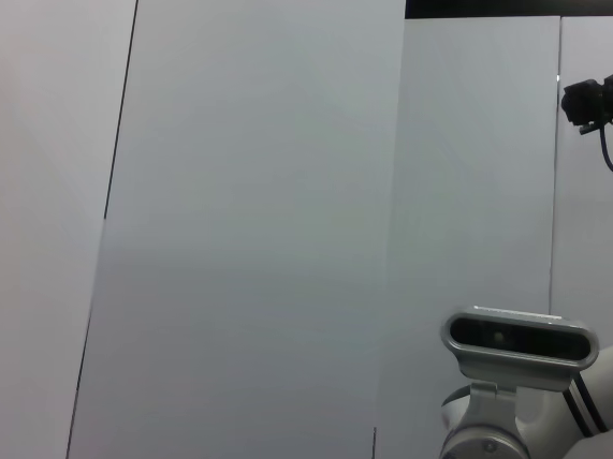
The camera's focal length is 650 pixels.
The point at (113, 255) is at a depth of 90.0 centimetres.
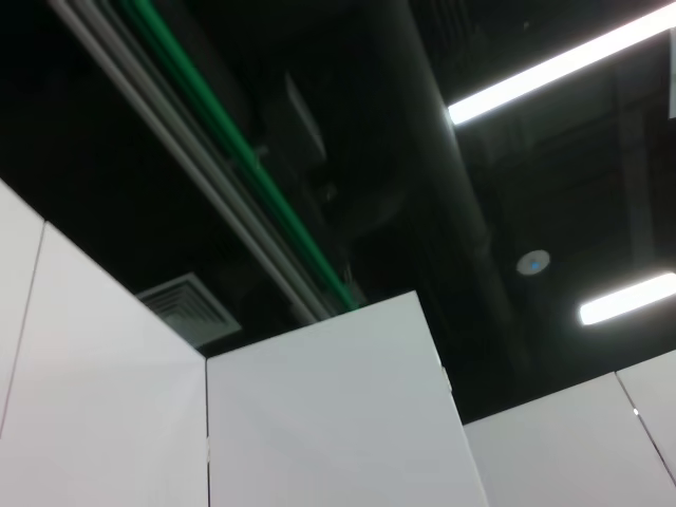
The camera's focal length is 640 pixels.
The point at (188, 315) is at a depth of 339.1 centimetres.
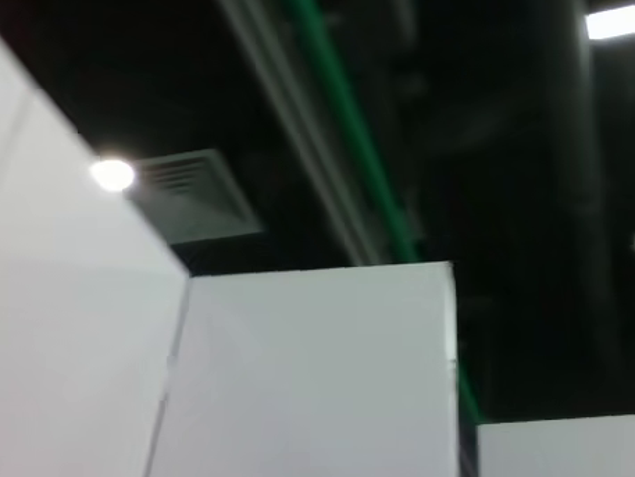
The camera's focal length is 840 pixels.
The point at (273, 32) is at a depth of 254.5 centimetres.
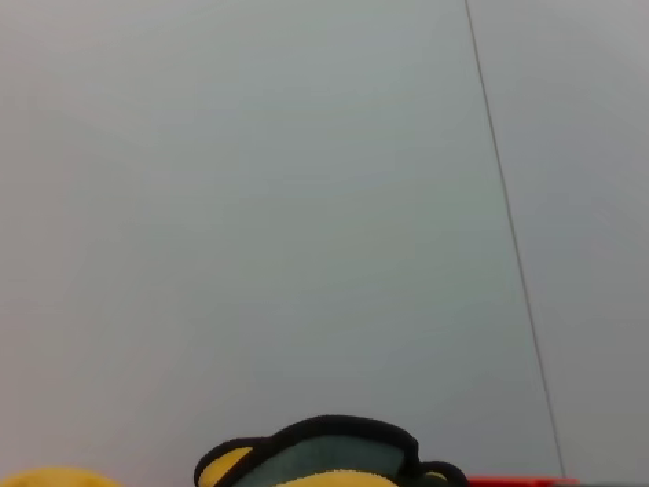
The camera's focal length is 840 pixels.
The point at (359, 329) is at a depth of 49.2 centimetres.
